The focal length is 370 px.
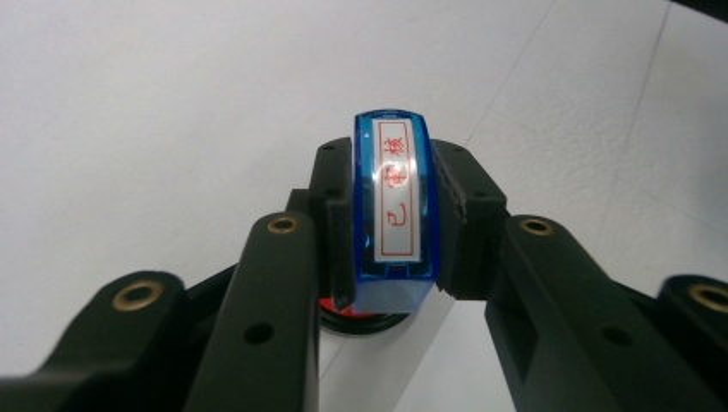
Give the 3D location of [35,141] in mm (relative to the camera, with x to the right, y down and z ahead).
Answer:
(-170, -33, 191)

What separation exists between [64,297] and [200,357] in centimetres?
13.7

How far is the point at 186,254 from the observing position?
0.17 m

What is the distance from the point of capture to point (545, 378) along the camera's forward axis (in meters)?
0.06

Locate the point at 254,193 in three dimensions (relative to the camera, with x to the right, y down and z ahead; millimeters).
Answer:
(-57, -7, 195)

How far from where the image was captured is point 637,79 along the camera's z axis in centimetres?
28.8

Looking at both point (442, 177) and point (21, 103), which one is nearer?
point (442, 177)

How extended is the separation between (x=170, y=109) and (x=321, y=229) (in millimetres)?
172

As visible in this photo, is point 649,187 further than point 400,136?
Yes

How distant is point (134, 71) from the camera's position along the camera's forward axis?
223 millimetres

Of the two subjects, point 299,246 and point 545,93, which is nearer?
point 299,246

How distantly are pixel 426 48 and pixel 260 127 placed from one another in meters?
0.14

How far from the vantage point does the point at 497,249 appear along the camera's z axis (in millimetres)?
85

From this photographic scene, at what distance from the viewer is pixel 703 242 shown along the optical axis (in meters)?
0.22

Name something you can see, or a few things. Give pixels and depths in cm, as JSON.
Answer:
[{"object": "blue stamp", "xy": [395, 210], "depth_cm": 9.9}]

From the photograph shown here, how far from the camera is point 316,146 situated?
0.21 metres

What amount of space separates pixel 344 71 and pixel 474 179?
0.593 ft

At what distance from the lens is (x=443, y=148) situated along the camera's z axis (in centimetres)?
11.1
